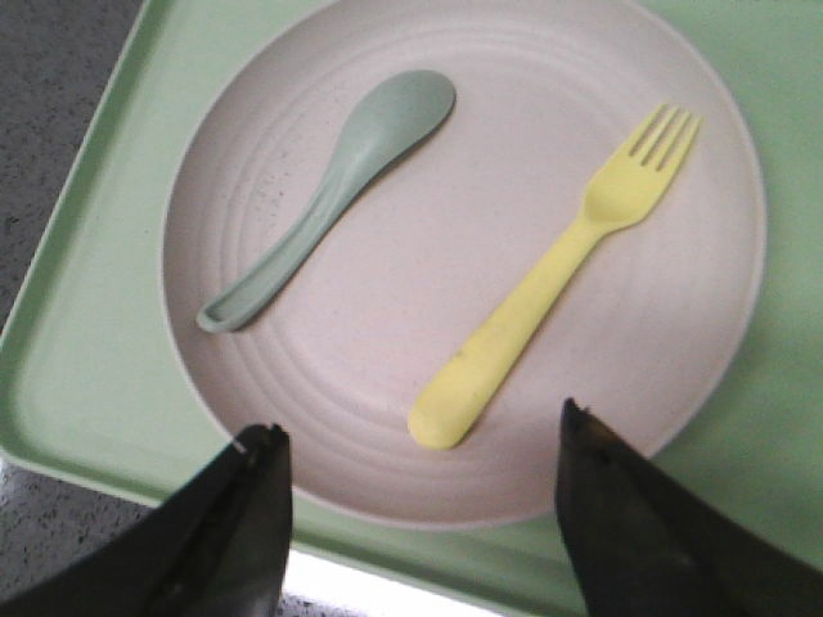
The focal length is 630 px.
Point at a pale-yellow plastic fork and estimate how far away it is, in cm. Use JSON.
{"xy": [633, 180], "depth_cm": 24.7}
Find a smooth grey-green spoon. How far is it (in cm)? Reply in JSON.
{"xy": [401, 112], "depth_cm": 26.7}
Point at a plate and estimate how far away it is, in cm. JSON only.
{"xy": [556, 77], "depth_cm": 27.1}
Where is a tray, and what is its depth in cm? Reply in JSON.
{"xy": [100, 414], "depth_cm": 27.3}
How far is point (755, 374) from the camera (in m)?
0.224
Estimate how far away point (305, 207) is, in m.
0.273
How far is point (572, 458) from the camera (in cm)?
9.7
